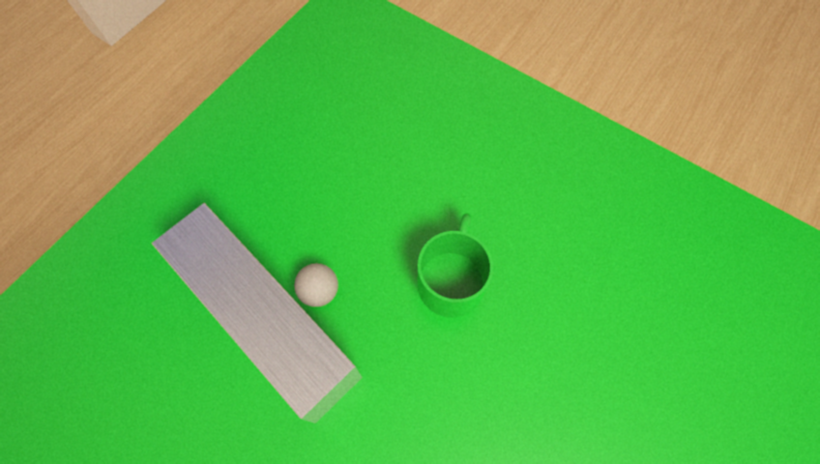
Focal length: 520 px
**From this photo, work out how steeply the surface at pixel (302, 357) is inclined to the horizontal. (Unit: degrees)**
0 deg.

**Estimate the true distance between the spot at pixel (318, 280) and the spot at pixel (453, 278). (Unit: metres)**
0.14 m.

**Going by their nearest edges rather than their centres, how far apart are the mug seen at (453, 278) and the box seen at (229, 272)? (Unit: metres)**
0.09 m.

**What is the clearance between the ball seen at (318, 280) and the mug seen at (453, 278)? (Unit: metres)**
0.08 m.

